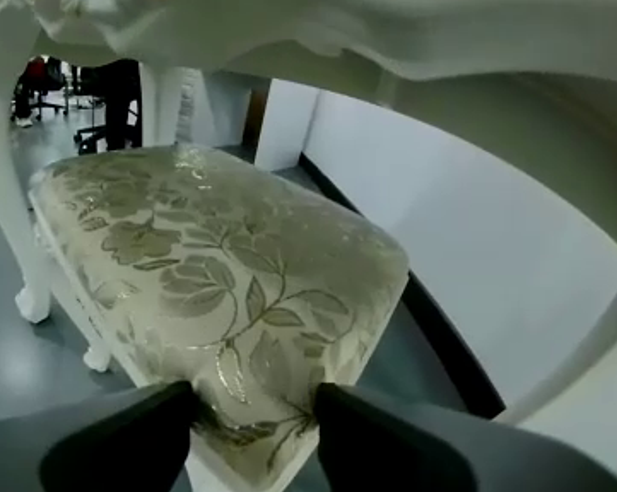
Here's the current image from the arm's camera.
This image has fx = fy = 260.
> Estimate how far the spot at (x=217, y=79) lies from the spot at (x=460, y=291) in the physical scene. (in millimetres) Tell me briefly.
As the crow flies, the spot at (x=460, y=291) to the spot at (x=217, y=79) is 1831 mm.
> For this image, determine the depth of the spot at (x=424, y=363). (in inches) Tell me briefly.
The spot at (x=424, y=363) lies at roughly 27.9 in from the camera.
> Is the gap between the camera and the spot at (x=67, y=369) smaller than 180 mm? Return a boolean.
false
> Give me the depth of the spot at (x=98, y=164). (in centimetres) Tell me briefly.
The camera sees the spot at (x=98, y=164) at a depth of 15.4 cm.
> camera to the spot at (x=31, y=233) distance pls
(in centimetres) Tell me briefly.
The camera sees the spot at (x=31, y=233) at a depth of 29.3 cm.
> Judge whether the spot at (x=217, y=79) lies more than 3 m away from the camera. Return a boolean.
false
